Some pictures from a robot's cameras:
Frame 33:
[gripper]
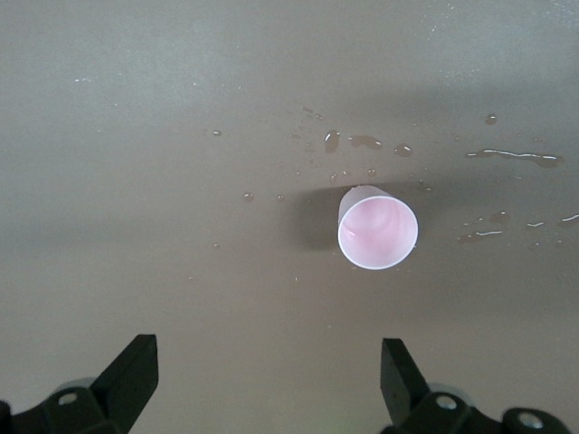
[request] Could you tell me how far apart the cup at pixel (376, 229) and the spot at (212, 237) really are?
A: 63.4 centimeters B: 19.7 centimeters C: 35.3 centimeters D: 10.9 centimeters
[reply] B
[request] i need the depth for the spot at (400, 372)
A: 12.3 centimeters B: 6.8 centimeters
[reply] A
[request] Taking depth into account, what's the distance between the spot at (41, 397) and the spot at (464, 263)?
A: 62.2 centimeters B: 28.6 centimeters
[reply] A
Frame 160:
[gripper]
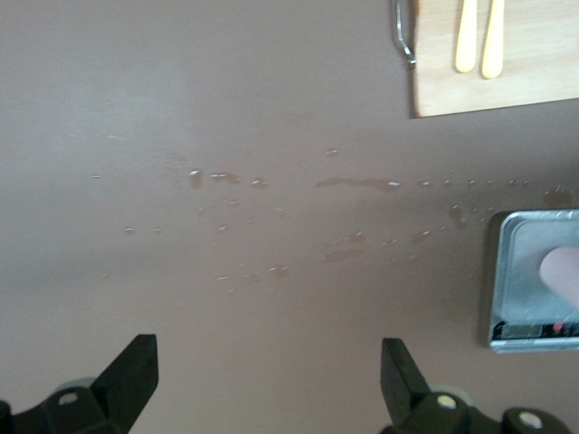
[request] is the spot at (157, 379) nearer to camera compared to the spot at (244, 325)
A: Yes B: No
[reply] A
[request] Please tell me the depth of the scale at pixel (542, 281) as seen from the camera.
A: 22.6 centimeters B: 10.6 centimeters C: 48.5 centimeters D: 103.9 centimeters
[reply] C
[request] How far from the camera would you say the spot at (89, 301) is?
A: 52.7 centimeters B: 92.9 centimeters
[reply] A
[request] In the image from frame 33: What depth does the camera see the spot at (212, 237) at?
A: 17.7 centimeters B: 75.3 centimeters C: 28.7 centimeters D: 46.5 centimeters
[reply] D
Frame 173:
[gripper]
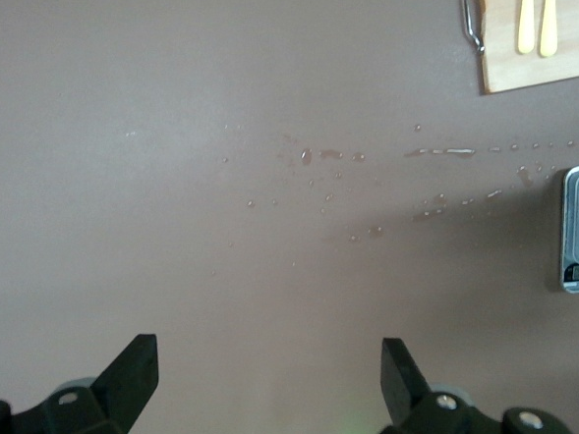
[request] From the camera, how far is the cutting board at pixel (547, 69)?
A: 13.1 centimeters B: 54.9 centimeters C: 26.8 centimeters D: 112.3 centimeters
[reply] B
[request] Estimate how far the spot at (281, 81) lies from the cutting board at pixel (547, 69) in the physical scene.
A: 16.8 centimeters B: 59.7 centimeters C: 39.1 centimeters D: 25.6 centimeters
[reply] C
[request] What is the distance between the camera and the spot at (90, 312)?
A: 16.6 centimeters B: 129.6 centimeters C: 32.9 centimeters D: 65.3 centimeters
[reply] D
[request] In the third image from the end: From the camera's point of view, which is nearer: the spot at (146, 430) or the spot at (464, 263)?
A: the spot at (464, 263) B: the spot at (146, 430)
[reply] A
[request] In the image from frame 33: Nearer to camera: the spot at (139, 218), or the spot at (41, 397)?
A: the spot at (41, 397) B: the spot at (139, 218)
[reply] B
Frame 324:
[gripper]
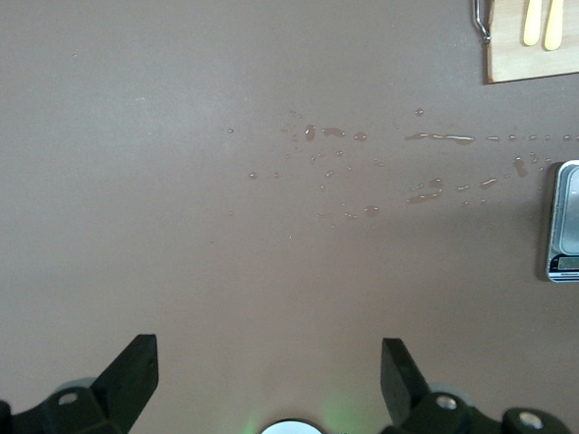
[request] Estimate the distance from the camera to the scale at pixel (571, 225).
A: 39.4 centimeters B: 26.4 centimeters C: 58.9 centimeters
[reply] C
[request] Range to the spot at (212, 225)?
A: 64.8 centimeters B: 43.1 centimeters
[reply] A
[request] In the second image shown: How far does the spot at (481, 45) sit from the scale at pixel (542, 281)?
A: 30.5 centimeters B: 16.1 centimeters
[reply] A
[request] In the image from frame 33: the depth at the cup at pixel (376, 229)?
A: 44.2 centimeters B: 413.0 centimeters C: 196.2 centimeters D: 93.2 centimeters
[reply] A
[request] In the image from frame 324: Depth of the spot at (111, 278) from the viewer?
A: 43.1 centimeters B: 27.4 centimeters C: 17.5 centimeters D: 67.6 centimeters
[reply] D
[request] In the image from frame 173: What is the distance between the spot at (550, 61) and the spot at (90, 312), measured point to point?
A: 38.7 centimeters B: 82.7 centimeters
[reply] B
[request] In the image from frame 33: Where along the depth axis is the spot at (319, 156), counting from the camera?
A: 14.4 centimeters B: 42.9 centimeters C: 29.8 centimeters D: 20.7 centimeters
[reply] B
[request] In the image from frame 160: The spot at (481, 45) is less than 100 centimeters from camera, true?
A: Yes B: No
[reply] A
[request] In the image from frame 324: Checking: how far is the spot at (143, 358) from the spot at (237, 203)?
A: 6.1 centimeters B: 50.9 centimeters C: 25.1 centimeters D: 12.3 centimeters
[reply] B
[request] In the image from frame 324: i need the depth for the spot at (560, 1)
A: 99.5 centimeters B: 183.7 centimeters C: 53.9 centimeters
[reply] C
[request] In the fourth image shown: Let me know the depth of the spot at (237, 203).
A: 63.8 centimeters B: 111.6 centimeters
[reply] A
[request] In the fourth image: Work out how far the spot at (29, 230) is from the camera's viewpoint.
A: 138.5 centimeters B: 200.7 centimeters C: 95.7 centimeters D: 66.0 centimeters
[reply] D
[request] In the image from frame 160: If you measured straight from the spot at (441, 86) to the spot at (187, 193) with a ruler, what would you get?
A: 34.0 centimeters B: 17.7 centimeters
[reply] A
